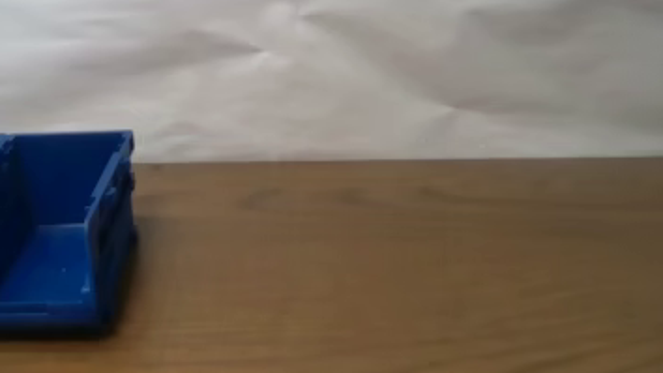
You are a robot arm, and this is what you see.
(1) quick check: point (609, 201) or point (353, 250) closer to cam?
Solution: point (353, 250)
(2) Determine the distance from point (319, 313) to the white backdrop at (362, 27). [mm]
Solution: 281
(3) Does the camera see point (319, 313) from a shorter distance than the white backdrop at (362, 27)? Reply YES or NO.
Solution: YES.
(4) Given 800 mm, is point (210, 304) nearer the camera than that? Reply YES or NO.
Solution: YES.
